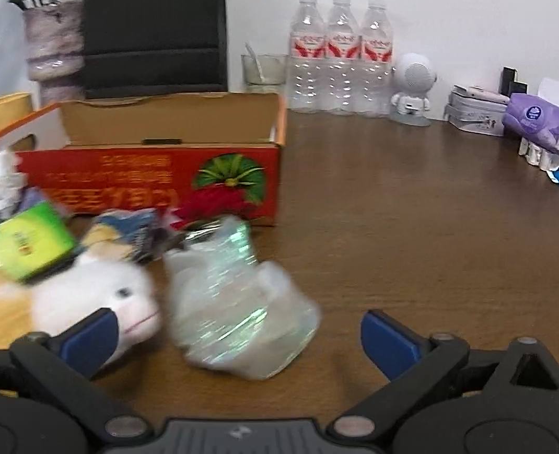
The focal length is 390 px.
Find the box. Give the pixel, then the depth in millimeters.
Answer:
(147, 178), 306 millimeters

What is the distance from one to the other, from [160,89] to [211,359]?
0.562 metres

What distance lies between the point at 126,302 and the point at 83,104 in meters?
0.435

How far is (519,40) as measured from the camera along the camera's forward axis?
64.4 centimetres

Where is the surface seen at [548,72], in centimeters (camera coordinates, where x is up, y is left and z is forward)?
(33.7, -61.8, 67.0)

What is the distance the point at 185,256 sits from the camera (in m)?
0.189

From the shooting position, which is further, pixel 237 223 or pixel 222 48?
pixel 222 48

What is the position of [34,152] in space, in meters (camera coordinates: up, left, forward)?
(0.067, 0.217, 0.292)

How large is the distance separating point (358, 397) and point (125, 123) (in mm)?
477

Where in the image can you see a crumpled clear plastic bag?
(241,308)

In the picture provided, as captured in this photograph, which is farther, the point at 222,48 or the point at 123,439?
the point at 222,48

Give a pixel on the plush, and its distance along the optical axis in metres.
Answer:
(48,304), 0.158 metres

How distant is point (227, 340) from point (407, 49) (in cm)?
70.2

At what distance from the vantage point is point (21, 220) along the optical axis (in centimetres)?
24.9

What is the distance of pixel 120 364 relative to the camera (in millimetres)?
193

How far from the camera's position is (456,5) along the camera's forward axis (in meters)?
0.625

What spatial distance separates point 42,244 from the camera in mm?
250

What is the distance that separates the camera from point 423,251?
1.008 ft

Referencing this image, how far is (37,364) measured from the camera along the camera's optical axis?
0.066 meters

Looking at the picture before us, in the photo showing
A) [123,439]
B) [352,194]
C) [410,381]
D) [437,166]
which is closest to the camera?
[123,439]
